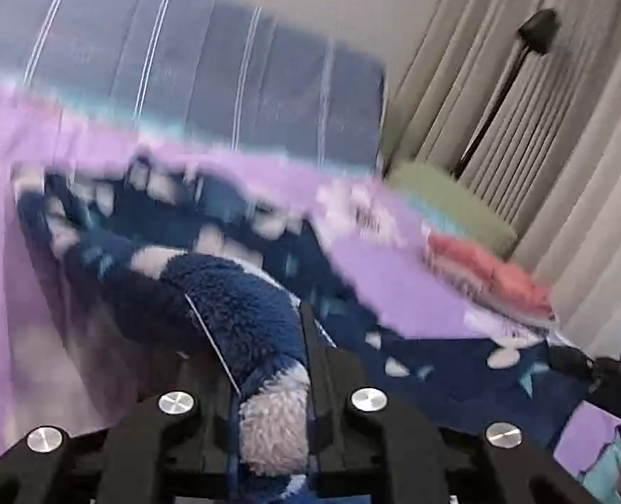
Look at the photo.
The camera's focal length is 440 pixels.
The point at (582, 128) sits 122 centimeters from the camera.
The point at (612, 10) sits 108 centimeters from the camera.
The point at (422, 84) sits 181 centimeters from the camera.
